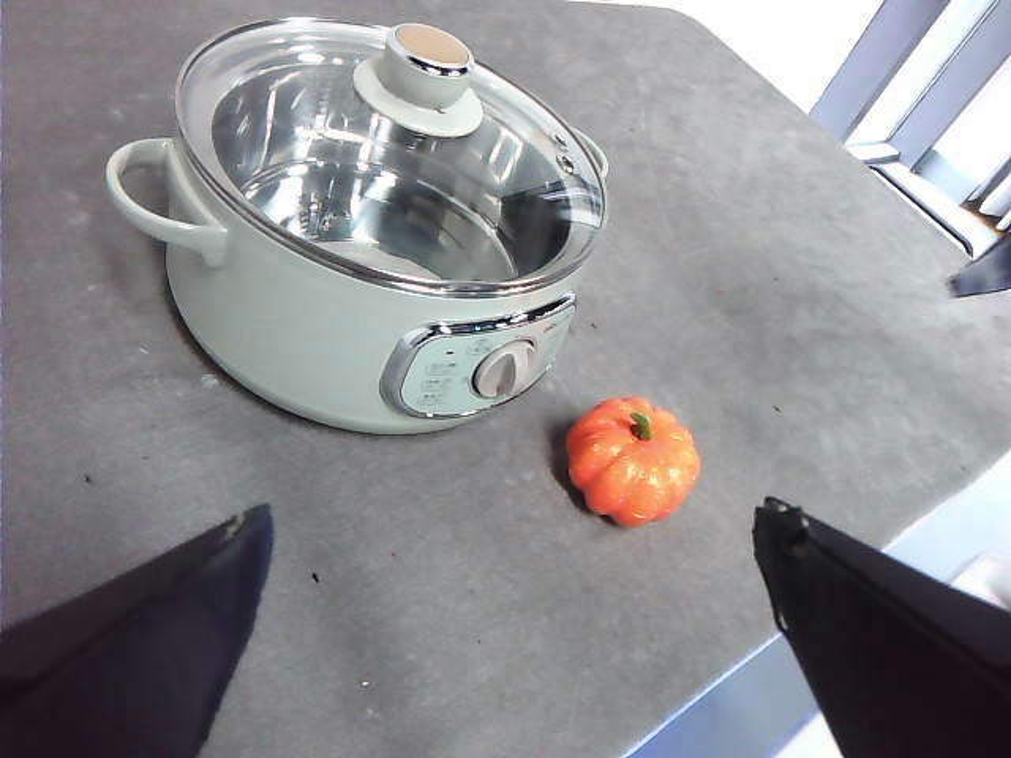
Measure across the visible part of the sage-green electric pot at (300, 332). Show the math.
Physical size ≈ 24.7 cm
Opposite edges: (177, 81), (551, 364)
Apparent size = √((551 − 177)² + (364 − 81)²) = 469 px
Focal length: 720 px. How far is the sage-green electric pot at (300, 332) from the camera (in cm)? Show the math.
Depth = focal length × physical size / apparent size = 720 × 24.7 / 469 = 37.9 cm
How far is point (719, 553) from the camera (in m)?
0.471
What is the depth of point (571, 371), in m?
0.537
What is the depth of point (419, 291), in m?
0.336
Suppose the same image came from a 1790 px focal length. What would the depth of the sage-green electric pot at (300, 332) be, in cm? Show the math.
Depth = focal length × physical size / apparent size = 1790 × 24.7 / 469 = 94.3 cm
